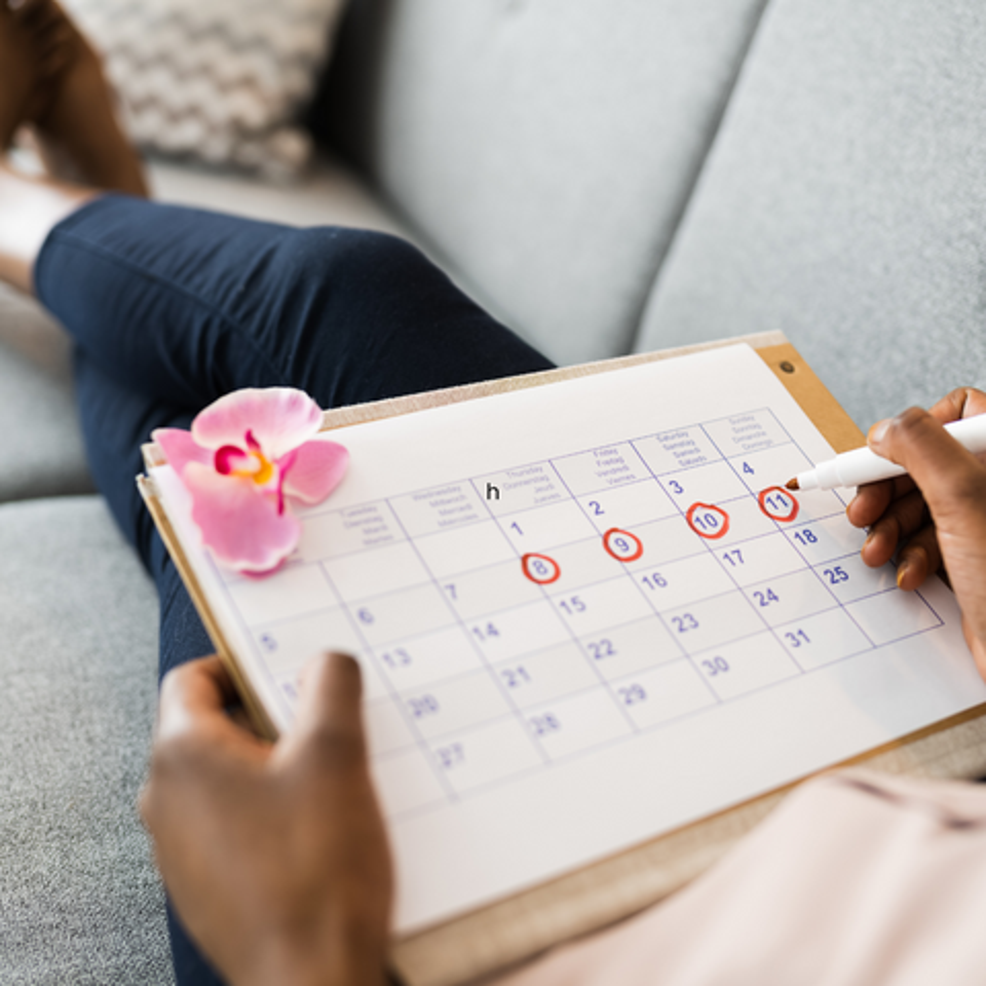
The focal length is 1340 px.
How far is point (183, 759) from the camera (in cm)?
51.2
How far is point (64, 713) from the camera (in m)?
0.76
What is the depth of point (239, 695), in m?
0.57
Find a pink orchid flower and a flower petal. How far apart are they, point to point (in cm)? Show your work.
Pink orchid flower: at (253, 473), depth ≈ 60.4 cm
Flower petal: at (259, 420), depth ≈ 62.5 cm
Difference in the image plane ≈ 2.5 cm
Depth difference = 62.5 - 60.4 = 2.1 cm
Total distance = sqrt(difference in the image plane^2 + depth difference^2) = sqrt(2.5^2 + 2.1^2) = 3.3 cm
